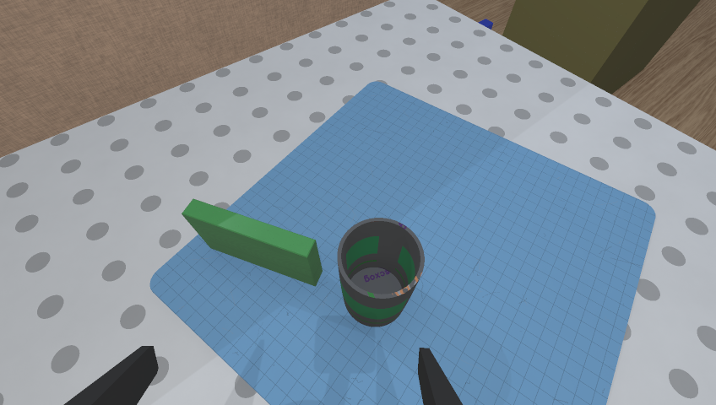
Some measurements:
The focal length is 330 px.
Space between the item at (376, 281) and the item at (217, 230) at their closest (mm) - 25mm
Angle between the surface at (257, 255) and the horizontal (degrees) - 90°
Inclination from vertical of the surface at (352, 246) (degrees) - 1°
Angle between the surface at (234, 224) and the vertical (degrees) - 90°
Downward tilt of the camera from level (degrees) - 57°
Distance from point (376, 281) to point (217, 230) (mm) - 154mm
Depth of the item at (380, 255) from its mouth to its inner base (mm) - 89mm
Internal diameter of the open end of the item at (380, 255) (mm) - 58mm
